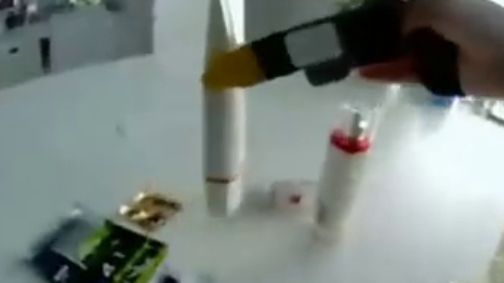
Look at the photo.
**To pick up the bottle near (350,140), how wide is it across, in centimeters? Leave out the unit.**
4.2

